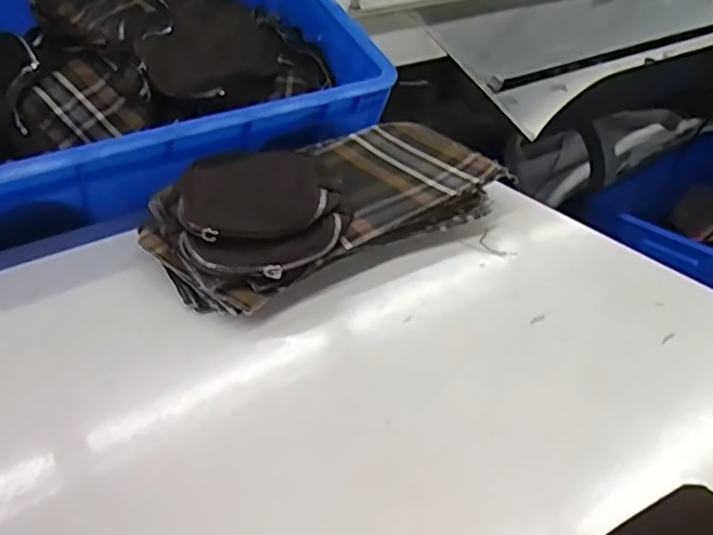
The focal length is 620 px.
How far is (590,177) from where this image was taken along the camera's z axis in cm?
126.6

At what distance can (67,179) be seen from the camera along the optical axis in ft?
1.730

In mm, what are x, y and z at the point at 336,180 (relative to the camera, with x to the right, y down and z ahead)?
(-17, -76, 540)

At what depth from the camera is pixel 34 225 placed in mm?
545

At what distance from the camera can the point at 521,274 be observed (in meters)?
0.500

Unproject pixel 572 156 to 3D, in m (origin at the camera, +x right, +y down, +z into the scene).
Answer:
(0.464, -0.238, 1.339)

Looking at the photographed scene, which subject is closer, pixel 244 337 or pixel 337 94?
pixel 244 337

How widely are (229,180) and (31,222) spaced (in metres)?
0.176

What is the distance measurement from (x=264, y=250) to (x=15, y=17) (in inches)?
26.04

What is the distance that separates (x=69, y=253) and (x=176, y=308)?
5.27 inches

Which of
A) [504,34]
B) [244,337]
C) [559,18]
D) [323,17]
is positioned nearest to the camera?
[244,337]

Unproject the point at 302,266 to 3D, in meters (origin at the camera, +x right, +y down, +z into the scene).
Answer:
(-0.040, 0.000, 0.466)

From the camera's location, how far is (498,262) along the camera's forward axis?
1.675 feet

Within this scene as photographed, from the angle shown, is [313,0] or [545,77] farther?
[545,77]

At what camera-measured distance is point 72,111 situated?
0.633 meters

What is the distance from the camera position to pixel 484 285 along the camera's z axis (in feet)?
1.602

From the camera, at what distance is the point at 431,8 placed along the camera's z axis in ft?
3.742

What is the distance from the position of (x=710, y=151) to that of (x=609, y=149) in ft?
0.697

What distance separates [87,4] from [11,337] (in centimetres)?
44.9

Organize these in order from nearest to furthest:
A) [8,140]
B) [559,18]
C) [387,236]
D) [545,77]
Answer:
1. [387,236]
2. [8,140]
3. [545,77]
4. [559,18]

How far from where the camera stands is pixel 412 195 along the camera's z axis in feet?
1.777

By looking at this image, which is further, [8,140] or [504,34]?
[504,34]

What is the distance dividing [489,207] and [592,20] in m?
1.189
